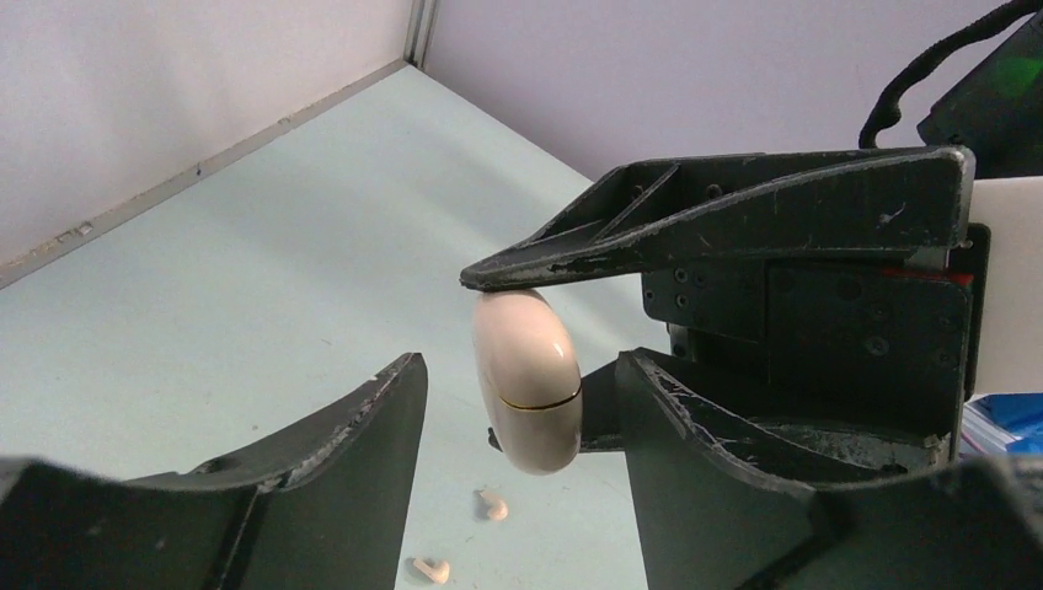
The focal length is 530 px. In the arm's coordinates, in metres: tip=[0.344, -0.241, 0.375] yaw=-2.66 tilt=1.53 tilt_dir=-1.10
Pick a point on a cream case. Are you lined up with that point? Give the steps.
Cream case: pixel (525, 382)
Spot straight below the gripper: (519, 363)
Error right in the image: about -0.003 m
Error up in the image: about -0.015 m
Image right, in the arm's axes = (cos(yaw), sin(yaw)) = (cos(-2.66), sin(-2.66)) = (-0.886, -0.463)
Image up, in the arm's axes = (-sin(yaw), cos(yaw)) = (0.463, -0.886)
Move = error right * image right + error up * image up = -0.003 * (-0.886, -0.463) + (-0.015) * (0.463, -0.886) = (-0.004, 0.015) m
Target = tip + move = (0.344, -0.241) + (-0.004, 0.015) = (0.340, -0.226) m
Length of the move = sqrt((-0.004)^2 + 0.015^2) = 0.016 m
Lined up (within 0.02 m)? 0.016 < 0.02, so yes
